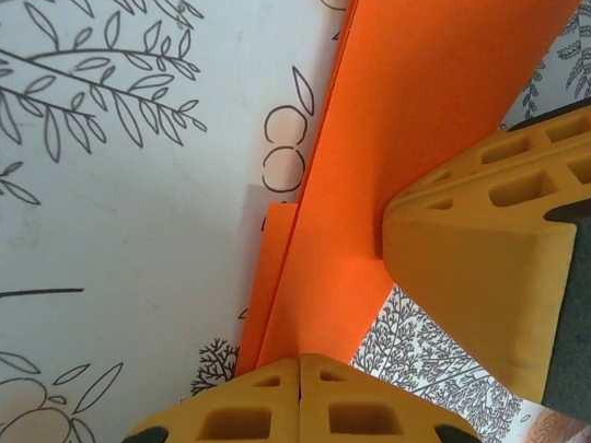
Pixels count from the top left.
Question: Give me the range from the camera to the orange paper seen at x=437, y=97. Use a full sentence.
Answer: The distance between the lens and the orange paper seen at x=437, y=97 is 9.3 cm.

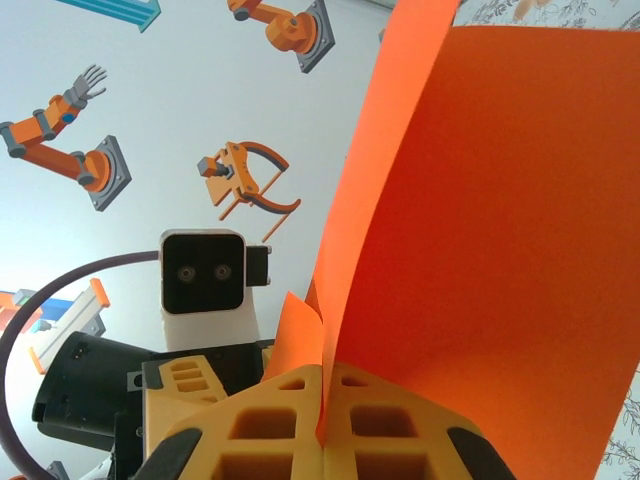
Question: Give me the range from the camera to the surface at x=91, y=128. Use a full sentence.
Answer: The distance between the lens and the surface at x=91, y=128 is 62.3 cm.

